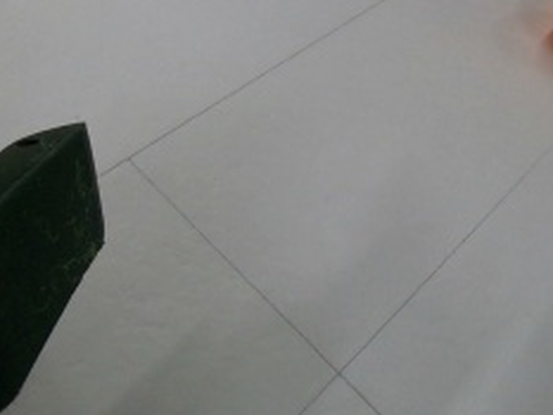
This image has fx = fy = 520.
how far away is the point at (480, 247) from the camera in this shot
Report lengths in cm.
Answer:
The camera sees the point at (480, 247) at a depth of 15.2 cm.
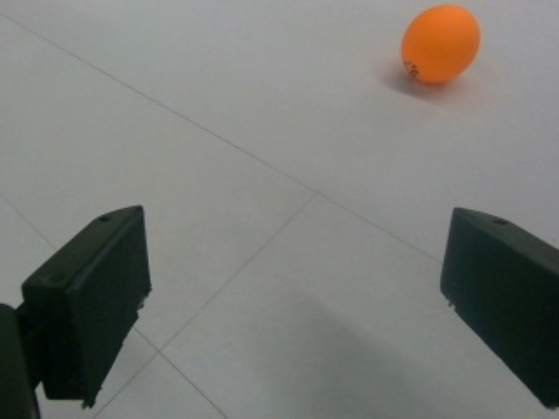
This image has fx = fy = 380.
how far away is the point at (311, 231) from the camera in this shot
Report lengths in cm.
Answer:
The camera sees the point at (311, 231) at a depth of 15.9 cm.
